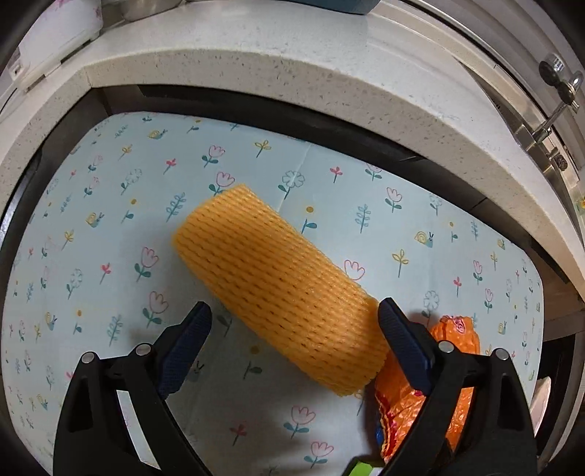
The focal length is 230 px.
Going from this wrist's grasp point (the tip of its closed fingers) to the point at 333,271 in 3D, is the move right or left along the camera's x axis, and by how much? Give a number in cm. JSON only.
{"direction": "right", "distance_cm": 2.3}

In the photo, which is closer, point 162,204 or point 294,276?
point 294,276

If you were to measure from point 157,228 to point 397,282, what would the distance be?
17.2 centimetres

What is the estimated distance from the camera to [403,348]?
80 millimetres

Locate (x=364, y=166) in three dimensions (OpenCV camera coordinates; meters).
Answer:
(0.061, -0.061, 0.180)

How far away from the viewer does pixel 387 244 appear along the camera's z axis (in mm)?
153

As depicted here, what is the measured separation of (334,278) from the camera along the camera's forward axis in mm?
121

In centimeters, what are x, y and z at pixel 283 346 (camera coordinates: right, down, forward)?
(-0.5, 5.6, 10.6)

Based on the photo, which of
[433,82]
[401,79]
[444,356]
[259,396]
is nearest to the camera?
[444,356]

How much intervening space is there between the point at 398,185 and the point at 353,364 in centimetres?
14.7

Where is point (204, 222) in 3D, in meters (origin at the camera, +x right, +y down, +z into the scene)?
(-0.052, -0.009, 0.125)

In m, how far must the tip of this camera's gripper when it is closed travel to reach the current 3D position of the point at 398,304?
0.073

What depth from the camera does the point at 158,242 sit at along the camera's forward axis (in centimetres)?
13.2

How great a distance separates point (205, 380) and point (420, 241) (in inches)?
7.08

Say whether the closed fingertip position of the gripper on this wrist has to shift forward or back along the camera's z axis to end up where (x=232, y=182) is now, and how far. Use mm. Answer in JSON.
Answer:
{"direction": "forward", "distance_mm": 26}

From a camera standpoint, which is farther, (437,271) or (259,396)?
(437,271)

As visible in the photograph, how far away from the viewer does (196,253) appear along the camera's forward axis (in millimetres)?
119

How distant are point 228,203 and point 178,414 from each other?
13.7cm

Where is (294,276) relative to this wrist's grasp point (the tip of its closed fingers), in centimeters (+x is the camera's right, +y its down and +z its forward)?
(0.1, -1.4, -1.4)

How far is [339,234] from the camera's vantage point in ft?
0.495

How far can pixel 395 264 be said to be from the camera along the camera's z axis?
14.8 centimetres

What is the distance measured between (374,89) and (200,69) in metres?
0.138

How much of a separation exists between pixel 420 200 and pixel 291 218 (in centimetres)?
11.9

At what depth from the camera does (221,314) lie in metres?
0.121

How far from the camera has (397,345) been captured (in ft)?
0.277

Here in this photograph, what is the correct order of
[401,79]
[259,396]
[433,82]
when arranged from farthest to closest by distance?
[433,82]
[401,79]
[259,396]

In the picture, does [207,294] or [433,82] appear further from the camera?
[433,82]
